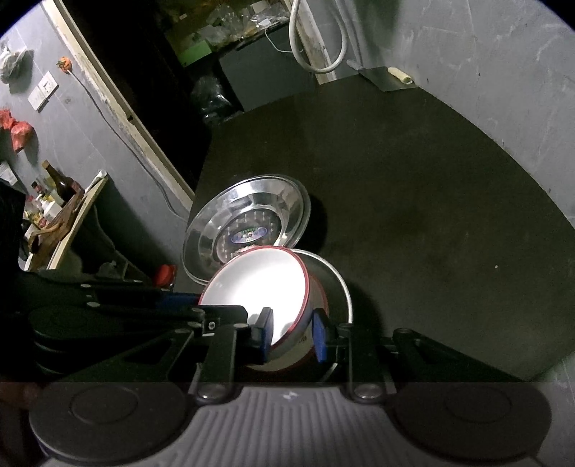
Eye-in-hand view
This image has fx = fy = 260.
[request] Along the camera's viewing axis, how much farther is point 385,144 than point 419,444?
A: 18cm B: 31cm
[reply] B: 31cm
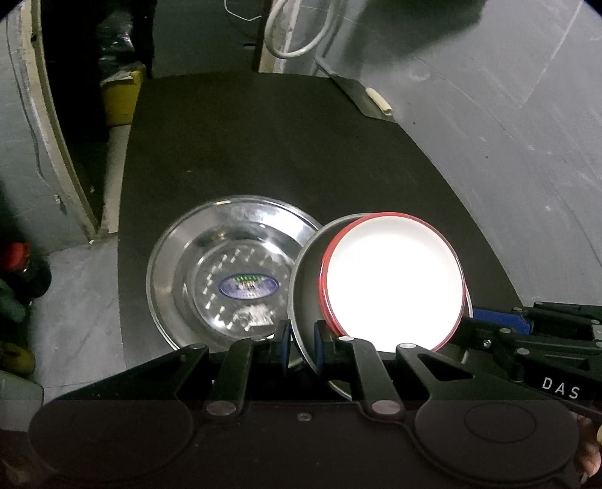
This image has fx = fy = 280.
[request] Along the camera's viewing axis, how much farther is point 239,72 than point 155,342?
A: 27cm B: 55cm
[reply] A: 27cm
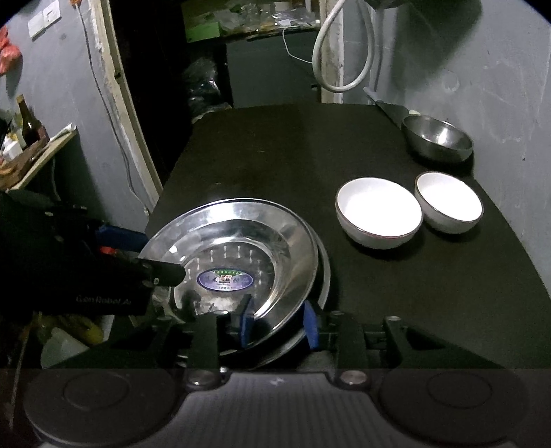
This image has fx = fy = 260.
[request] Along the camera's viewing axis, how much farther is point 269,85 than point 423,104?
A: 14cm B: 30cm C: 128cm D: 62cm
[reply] D: 62cm
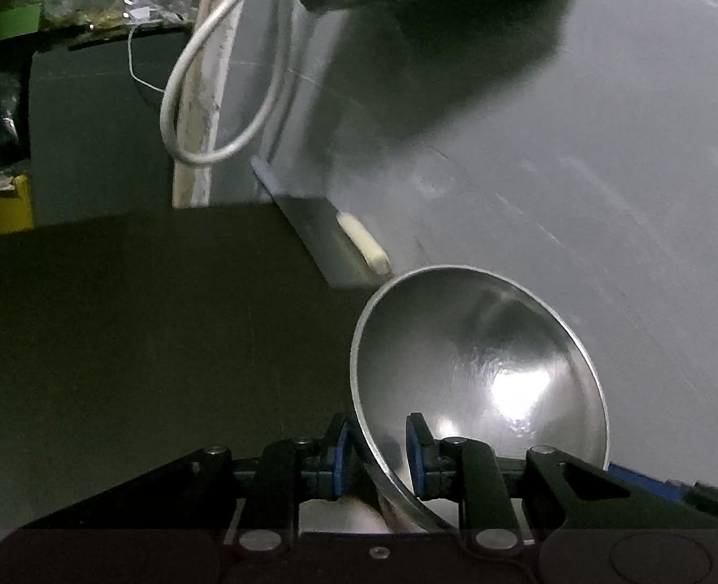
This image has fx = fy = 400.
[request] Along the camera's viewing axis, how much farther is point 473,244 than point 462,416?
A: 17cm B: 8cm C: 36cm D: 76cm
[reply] A: 17cm
